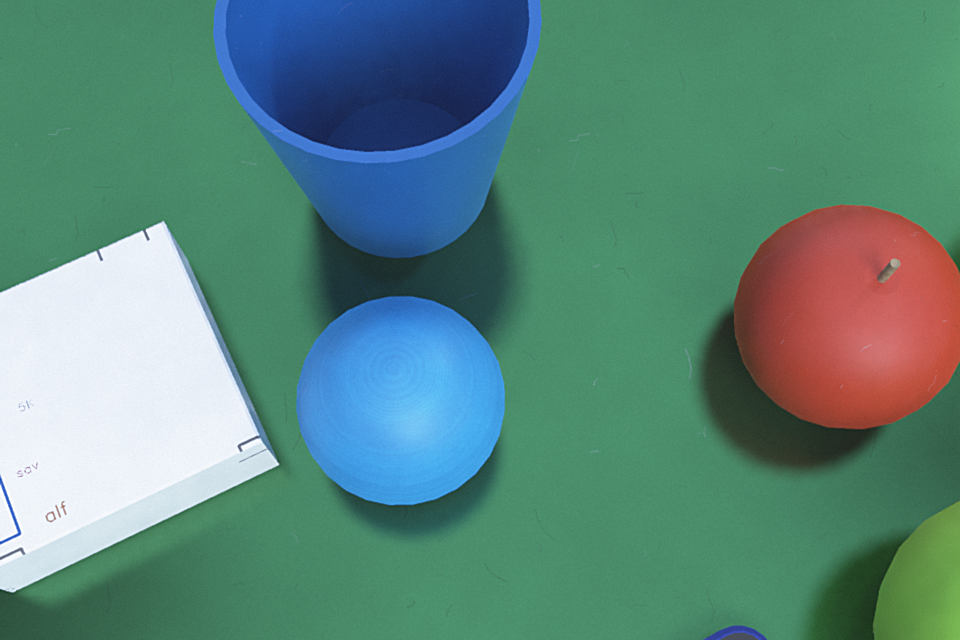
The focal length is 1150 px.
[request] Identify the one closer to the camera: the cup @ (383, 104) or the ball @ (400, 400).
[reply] ball
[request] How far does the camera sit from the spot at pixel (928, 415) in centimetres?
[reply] 34.1
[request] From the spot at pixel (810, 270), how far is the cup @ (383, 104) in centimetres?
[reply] 15.0
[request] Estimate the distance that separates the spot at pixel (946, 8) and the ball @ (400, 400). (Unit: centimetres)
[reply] 24.2
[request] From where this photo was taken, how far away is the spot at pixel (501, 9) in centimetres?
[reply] 31.0
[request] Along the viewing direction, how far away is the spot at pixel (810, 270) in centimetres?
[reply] 29.9
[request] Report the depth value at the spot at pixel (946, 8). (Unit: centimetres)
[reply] 39.0
